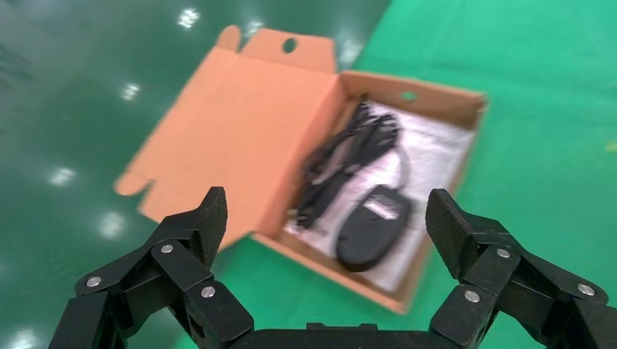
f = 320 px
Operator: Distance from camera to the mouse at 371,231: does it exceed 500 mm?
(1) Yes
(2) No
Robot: (2)
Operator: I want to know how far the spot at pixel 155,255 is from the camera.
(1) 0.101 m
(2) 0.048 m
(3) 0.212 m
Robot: (1)
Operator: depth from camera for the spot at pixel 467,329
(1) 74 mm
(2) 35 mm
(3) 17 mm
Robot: (1)
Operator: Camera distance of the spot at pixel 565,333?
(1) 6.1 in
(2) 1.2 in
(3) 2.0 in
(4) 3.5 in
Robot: (4)
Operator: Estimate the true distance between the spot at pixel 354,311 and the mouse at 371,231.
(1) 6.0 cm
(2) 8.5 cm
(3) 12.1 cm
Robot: (2)
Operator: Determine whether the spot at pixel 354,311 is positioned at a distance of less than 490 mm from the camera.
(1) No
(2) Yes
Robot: (2)
